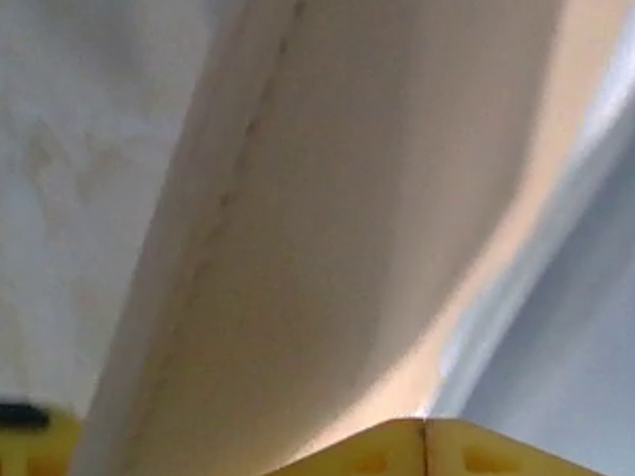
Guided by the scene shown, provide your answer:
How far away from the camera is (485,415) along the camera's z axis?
5.38 inches

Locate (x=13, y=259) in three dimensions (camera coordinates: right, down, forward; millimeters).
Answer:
(-81, 5, 237)

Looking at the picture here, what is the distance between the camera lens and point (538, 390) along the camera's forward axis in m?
0.131

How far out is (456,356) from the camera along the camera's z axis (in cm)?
13.4

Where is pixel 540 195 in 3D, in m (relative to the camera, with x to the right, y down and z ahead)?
(0.033, -0.006, 0.122)

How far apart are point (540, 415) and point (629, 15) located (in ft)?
0.208

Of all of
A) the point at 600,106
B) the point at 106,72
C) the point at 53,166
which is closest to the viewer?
the point at 600,106

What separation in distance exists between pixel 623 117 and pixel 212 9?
9.0 centimetres

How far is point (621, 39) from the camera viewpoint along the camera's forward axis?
11.2 centimetres

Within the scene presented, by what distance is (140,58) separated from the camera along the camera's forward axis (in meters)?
0.187

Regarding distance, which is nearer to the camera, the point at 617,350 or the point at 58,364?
the point at 617,350

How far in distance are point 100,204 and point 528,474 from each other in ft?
0.491

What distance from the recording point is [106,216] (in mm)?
205

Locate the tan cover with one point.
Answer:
(352,182)

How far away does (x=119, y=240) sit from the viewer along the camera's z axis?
203 mm

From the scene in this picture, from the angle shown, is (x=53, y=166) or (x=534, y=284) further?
(x=53, y=166)

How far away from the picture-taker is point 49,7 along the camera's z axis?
209 mm

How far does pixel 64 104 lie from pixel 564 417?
0.142 meters
